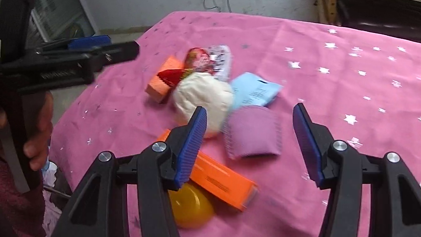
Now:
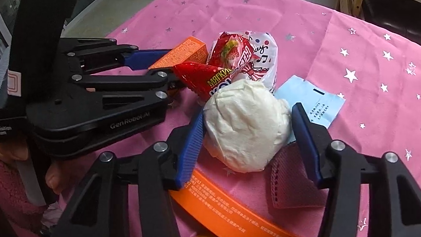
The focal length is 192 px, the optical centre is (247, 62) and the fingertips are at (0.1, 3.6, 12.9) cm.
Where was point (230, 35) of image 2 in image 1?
[194, 48]
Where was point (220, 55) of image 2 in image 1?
[186, 62]
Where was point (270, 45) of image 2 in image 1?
[225, 52]
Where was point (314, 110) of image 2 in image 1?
[255, 93]
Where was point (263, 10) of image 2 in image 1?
[227, 29]
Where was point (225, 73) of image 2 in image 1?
[189, 72]
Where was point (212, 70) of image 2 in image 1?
[181, 71]
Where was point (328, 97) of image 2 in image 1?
[269, 84]
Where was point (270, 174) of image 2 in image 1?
[223, 133]
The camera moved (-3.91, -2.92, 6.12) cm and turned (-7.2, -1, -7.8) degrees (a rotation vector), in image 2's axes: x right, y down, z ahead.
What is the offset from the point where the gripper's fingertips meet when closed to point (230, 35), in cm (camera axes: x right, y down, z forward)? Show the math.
Match in image 1: (194, 48)
Lens distortion: too large to triangulate
Depth by eye ≈ 14.8 cm
Right of the camera = (x - centre x) × depth / focal length = (230 - 247) × 14.8 / 192 = -1.3 cm
Down from the camera = (y - centre y) × depth / focal length = (35 - 62) × 14.8 / 192 = -2.1 cm
From the fingertips = (right, down, depth) - fingertips = (-1.3, -2.1, 14.8) - (0.1, 3.6, 12.9) = (-1.4, -5.7, 1.9) cm
Would the fingertips close on that exact spot? no
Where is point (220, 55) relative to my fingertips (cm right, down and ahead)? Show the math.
Match in image 1: (186, 62)
Lens distortion: too large to triangulate
Depth by eye ≈ 14.1 cm
Right of the camera = (x - centre x) × depth / focal length = (220 - 247) × 14.1 / 192 = -2.0 cm
Down from the camera = (y - centre y) × depth / focal length = (55 - 62) × 14.1 / 192 = -0.5 cm
From the fingertips = (right, down, depth) - fingertips = (-2.0, -0.5, 14.1) - (0.1, 3.6, 12.9) = (-2.1, -4.1, 1.2) cm
Would the fingertips close on that exact spot? no
